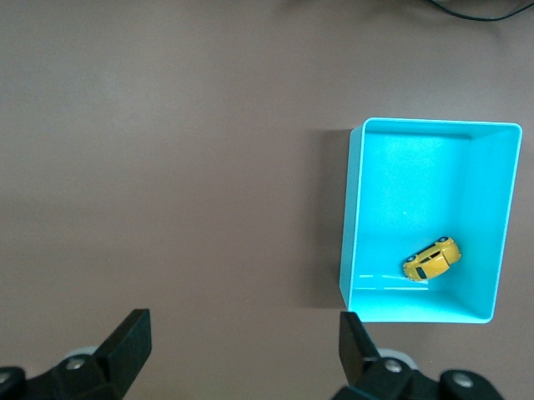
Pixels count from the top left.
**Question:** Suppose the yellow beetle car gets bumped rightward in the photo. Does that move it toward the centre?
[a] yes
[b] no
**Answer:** [b] no

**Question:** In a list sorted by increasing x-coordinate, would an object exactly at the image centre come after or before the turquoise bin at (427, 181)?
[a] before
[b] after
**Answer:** [a] before

